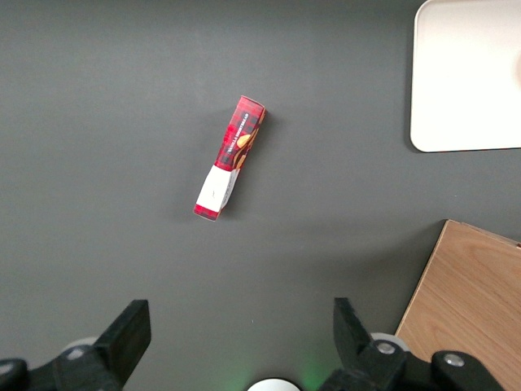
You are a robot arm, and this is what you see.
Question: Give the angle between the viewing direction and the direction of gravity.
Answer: About 11°

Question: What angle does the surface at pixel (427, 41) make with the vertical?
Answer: About 90°

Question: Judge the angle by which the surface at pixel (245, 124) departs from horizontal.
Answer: About 15°

